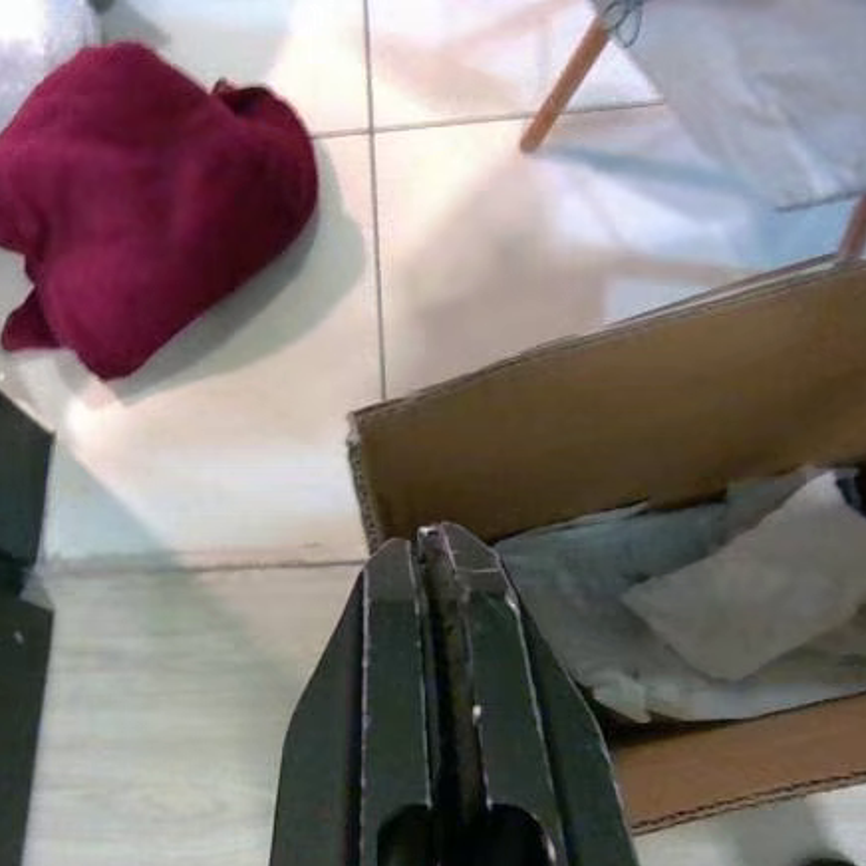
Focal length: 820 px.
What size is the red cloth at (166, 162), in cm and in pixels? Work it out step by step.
Actual size ≈ 31.6 cm
Endpoints: (28, 274), (260, 87)
Apparent size = √((260 - 28)² + (274 - 87)²) = 298 px
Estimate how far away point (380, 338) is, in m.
0.819
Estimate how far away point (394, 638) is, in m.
0.079
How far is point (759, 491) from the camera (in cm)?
60.9
